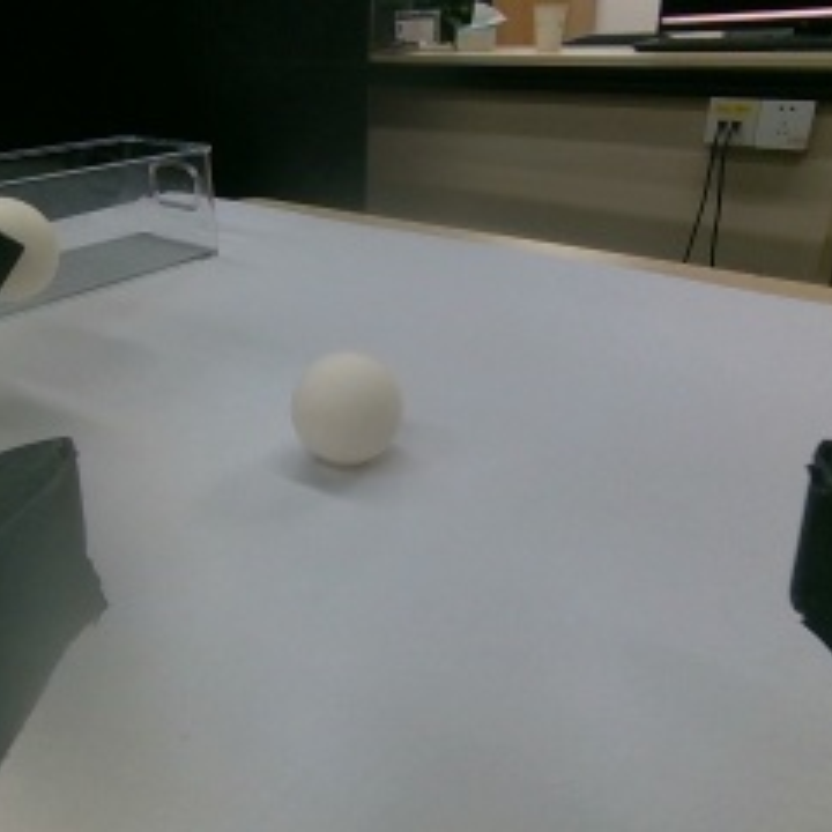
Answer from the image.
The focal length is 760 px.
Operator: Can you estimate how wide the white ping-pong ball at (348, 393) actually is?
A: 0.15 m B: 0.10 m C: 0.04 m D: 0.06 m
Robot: C
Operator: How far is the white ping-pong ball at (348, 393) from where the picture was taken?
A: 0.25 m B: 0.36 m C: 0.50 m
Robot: A
